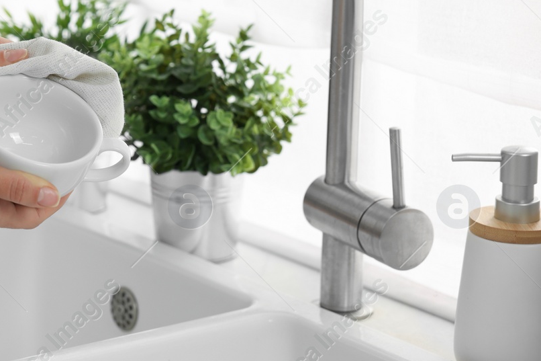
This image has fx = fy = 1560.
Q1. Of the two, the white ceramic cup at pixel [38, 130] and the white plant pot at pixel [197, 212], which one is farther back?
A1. the white plant pot

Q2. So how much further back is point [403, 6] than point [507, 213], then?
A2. 20 centimetres

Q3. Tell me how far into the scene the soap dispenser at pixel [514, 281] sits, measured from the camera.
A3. 109 centimetres

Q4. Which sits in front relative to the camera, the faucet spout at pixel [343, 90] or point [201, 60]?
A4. the faucet spout at pixel [343, 90]

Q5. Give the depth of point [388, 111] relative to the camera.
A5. 134 centimetres

